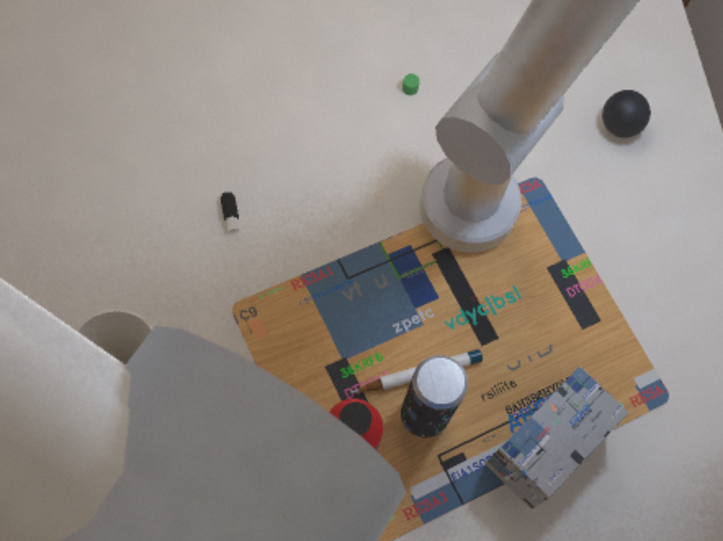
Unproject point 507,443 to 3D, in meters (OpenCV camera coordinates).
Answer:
(0.144, 0.171, 0.892)

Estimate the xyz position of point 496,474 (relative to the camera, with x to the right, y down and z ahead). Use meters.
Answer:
(0.143, 0.216, 0.958)

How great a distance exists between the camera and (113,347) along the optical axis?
37.83 inches

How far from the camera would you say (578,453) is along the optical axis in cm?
89.1

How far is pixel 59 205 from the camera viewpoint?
1.056m

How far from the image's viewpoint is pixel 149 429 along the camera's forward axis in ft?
0.898

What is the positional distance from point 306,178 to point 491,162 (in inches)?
11.09

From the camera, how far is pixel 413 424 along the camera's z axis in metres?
0.935

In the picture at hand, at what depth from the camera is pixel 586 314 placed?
1034 millimetres

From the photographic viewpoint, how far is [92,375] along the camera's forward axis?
28.3 centimetres

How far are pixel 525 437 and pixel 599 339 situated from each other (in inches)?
7.40

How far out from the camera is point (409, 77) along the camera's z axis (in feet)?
3.688
